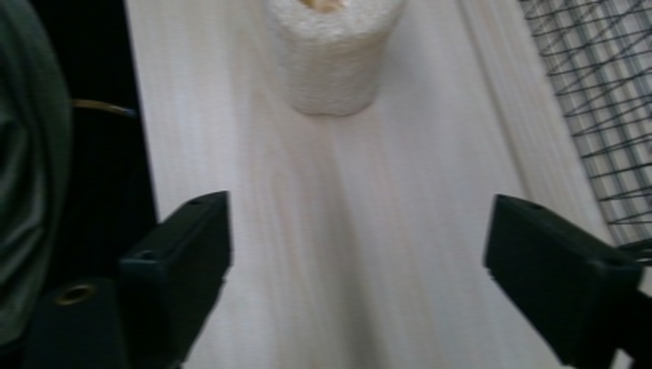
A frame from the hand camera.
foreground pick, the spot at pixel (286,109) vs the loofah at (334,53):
the loofah at (334,53)
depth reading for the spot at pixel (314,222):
0.187 meters
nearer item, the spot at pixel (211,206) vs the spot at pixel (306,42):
the spot at pixel (211,206)
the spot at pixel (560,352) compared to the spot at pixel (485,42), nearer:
the spot at pixel (560,352)
